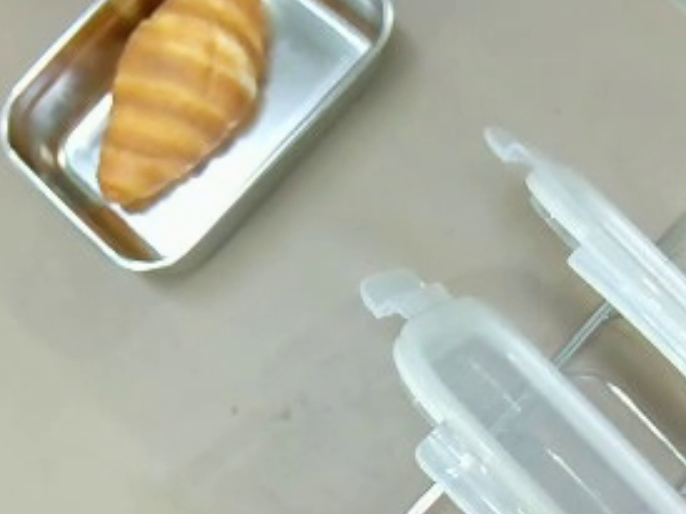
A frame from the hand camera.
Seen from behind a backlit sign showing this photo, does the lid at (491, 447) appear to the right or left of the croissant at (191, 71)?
Left.
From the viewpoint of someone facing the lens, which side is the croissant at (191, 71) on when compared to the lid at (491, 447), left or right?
Right.
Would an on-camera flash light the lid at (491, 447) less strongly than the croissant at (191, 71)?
No.
